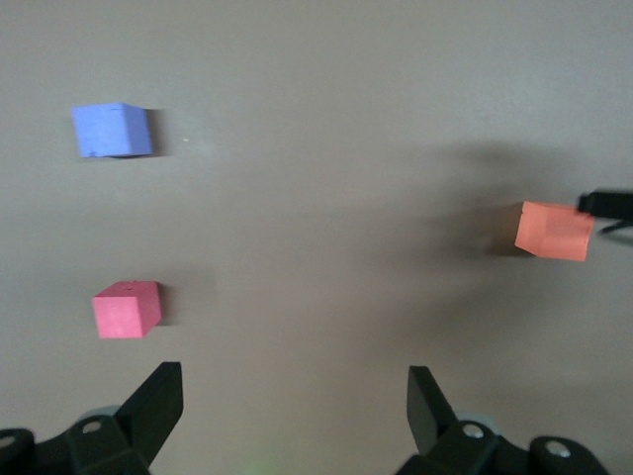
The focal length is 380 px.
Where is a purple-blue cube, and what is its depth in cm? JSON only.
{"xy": [112, 130], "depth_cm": 45.1}
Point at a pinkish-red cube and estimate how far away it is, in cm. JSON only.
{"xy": [125, 310], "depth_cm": 50.3}
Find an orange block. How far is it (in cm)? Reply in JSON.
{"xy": [554, 231], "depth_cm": 46.4}
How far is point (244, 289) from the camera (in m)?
0.553
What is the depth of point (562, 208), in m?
0.469
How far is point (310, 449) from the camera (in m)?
0.611
